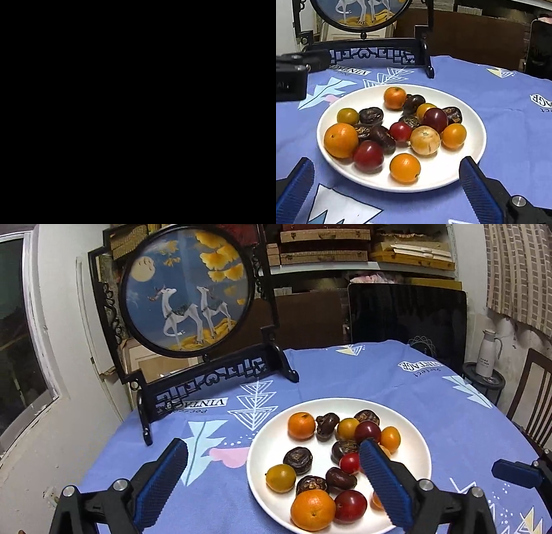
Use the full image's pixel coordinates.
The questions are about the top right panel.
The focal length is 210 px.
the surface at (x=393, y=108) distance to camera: 37.8 centimeters
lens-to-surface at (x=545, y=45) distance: 92.5 centimeters
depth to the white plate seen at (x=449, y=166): 27.2 centimeters
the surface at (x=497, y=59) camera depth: 113.4 centimeters
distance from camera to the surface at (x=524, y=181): 24.9 centimeters
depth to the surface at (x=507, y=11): 105.6 centimeters
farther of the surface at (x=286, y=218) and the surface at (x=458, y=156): the surface at (x=458, y=156)
